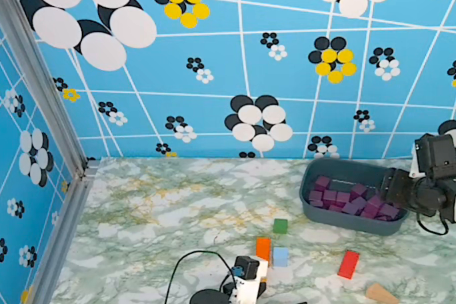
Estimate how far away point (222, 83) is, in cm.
110.1
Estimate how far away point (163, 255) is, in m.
1.06
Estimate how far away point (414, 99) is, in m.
1.13
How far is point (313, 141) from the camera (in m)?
1.23
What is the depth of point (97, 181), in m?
1.20
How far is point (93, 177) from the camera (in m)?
1.21
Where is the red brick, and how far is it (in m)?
(349, 259), 1.058 m
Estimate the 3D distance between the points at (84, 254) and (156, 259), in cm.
16.1
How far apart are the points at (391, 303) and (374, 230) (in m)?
0.18
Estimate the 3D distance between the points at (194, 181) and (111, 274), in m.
0.30
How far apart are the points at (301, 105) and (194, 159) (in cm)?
30.2
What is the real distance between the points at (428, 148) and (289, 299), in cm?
40.5
